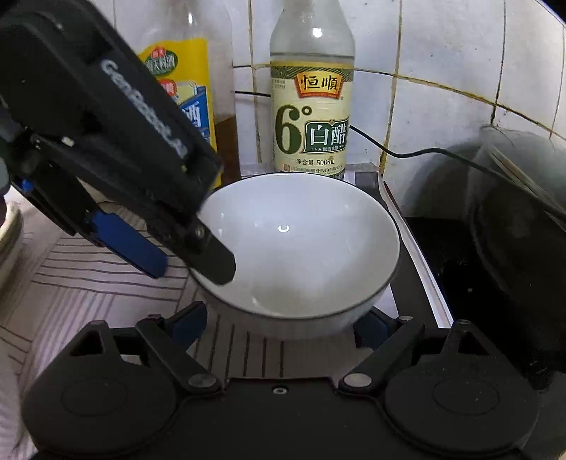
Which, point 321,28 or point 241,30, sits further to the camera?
point 241,30

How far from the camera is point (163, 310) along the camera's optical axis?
16.5cm

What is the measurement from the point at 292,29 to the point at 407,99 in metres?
0.160

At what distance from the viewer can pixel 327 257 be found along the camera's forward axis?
0.177 meters

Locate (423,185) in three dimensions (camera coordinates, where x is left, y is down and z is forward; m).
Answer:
(-0.186, -0.078, 0.306)

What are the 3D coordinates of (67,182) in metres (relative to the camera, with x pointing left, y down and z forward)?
(0.112, -0.033, 0.099)

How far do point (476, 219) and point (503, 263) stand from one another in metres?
0.049

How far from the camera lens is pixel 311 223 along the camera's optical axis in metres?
0.181

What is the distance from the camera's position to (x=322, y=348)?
14.7 cm

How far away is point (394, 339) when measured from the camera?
75mm

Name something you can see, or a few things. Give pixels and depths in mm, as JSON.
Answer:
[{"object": "white bowl", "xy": [301, 241], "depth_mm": 183}, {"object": "vinegar bottle", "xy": [311, 117], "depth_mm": 172}]

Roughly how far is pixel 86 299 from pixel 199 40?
8.50 inches

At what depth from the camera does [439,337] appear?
0.077 m

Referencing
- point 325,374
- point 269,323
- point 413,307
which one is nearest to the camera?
point 269,323

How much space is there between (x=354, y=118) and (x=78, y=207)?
10.52 inches

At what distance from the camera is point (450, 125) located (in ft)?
0.814

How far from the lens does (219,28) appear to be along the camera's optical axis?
0.147 meters

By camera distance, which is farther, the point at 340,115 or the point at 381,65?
the point at 381,65
